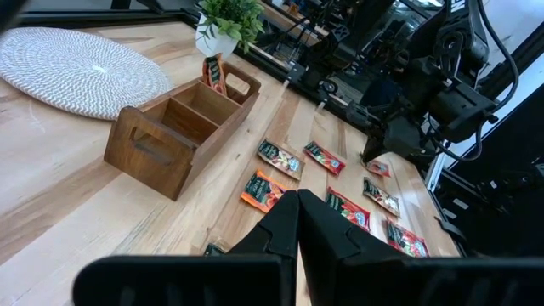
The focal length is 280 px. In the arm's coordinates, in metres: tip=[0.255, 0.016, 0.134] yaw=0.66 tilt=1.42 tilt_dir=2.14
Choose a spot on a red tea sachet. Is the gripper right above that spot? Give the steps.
Red tea sachet: at (325, 158)
Spot straight below the gripper: below the picture
Offset right in the picture ~ 0.163 m
Offset up in the picture ~ 0.345 m
Picture right, in the arm's axes = (cos(yaw), sin(yaw)) = (cos(0.66), sin(0.66)) = (0.790, 0.613)
Picture up, in the arm's axes = (-sin(yaw), cos(yaw)) = (-0.613, 0.790)
Move = offset right * picture right + offset up * picture up = 0.163 * (0.790, 0.613) + 0.345 * (-0.613, 0.790) = (-0.083, 0.372) m
New position = tip + move = (0.255, 0.016) + (-0.083, 0.372) = (0.172, 0.388) m
Length of the move = sqrt((-0.083)**2 + 0.372**2) = 0.381 m
Lined up (within 0.02 m)? 0.381 >= 0.02, so no
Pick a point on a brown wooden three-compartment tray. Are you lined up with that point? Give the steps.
Brown wooden three-compartment tray: at (171, 134)
Spot straight below the gripper: below the picture
Offset right in the picture ~ -0.070 m
Offset up in the picture ~ 0.127 m
Picture right, in the arm's axes = (cos(yaw), sin(yaw)) = (cos(0.66), sin(0.66)) = (0.790, 0.613)
Picture up, in the arm's axes = (-sin(yaw), cos(yaw)) = (-0.613, 0.790)
Move = offset right * picture right + offset up * picture up = -0.070 * (0.790, 0.613) + 0.127 * (-0.613, 0.790) = (-0.133, 0.057) m
New position = tip + move = (0.255, 0.016) + (-0.133, 0.057) = (0.122, 0.073) m
Length of the move = sqrt((-0.133)**2 + 0.057**2) = 0.145 m
Lined up (within 0.02 m)? 0.145 >= 0.02, so no
